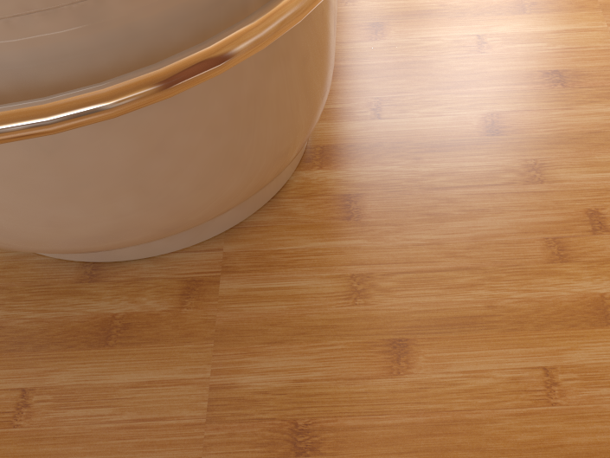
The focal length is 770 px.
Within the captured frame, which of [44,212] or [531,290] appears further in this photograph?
[531,290]

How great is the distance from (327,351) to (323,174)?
386mm

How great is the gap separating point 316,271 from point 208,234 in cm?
21

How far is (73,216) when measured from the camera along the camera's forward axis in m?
1.09

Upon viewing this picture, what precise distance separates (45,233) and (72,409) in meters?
0.30

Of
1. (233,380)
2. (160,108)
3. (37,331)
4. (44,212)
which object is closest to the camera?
(160,108)

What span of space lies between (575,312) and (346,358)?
15.4 inches

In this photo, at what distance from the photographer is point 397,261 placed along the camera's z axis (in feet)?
4.45

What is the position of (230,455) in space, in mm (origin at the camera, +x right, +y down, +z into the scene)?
(-110, 339, 1174)

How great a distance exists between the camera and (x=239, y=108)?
1.05 metres

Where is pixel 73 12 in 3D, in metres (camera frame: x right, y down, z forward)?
(-0.24, -0.23, 0.82)

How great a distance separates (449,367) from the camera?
123 centimetres

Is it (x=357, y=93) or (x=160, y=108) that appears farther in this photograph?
(x=357, y=93)

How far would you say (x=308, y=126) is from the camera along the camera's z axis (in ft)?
4.13

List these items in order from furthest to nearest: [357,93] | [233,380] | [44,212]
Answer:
1. [357,93]
2. [233,380]
3. [44,212]

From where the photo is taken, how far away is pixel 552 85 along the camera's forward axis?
1.60 m

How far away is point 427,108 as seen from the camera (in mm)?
1583

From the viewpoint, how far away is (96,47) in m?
0.86

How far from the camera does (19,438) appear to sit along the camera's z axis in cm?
122

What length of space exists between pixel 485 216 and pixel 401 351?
0.32m

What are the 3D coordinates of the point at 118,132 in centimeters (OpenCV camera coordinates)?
(-23, -12, 97)

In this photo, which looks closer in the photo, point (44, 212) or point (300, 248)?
point (44, 212)

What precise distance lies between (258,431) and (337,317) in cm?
23
